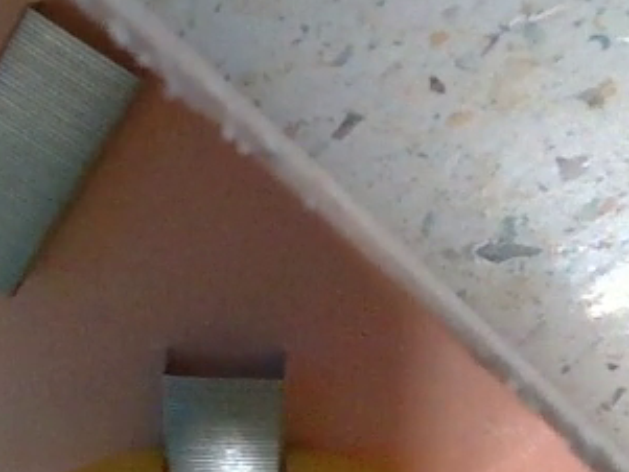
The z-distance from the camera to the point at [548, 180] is 8.4 cm.
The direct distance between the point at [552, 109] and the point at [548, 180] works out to 0.7 cm.
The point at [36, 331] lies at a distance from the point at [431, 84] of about 4.8 cm.
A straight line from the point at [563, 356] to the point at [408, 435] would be 1.9 cm long.
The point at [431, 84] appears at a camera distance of 8.0 cm.
